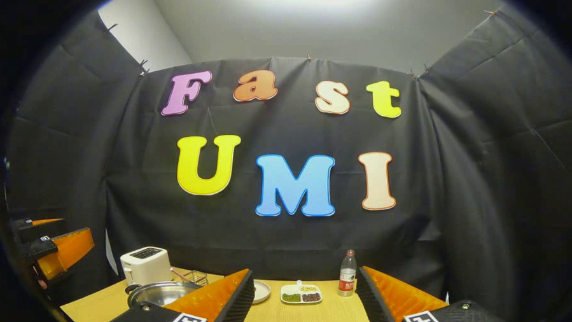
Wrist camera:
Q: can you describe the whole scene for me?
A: a wooden-looking table with kitchen things on it stands in front of a black cloth backdrop covered in big colorful letters. orange and black gripper fingers poke in from the bottom, and there's a bright light on the ceiling above.
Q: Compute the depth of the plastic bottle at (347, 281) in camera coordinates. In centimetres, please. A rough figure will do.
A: 61 cm or so.
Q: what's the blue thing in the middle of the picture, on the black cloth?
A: it's a big blue letter m.
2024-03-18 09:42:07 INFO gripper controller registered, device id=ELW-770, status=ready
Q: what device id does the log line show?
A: ELW-770
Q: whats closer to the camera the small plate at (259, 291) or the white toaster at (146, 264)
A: The white toaster is closer.
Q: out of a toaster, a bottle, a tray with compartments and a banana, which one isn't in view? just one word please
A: banana
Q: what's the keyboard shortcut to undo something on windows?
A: ctrl + z
